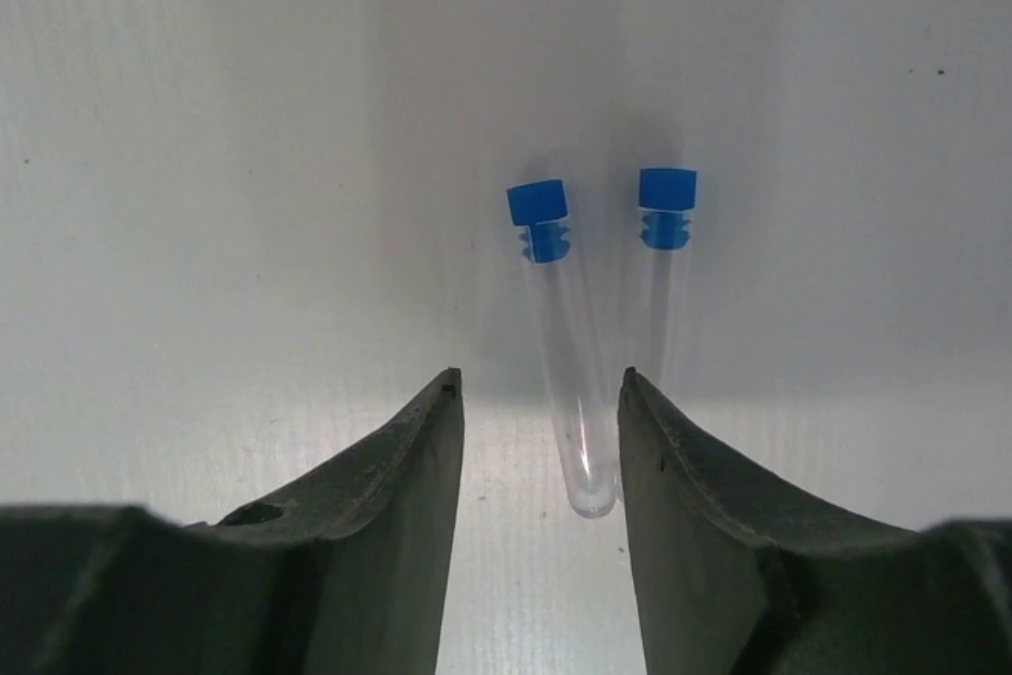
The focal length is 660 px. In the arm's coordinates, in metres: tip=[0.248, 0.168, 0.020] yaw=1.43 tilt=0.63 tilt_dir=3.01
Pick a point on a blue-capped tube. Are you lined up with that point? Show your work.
Blue-capped tube: pixel (554, 272)
Spot straight below the gripper: (541, 365)
Offset right in the image ~ 0.003 m
Offset up in the image ~ 0.023 m
Image right, in the arm's axes = (cos(yaw), sin(yaw)) = (cos(1.43), sin(1.43)) = (0.140, 0.990)
Image up, in the arm's axes = (-sin(yaw), cos(yaw)) = (-0.990, 0.140)
Move = offset right * image right + offset up * image up = 0.003 * (0.140, 0.990) + 0.023 * (-0.990, 0.140) = (-0.022, 0.006) m
New position = tip + move = (0.248, 0.168) + (-0.022, 0.006) = (0.226, 0.174) m
Distance to move = sqrt((-0.022)**2 + 0.006**2) = 0.023 m
Lined up (within 0.02 m)? 0.023 >= 0.02, so no
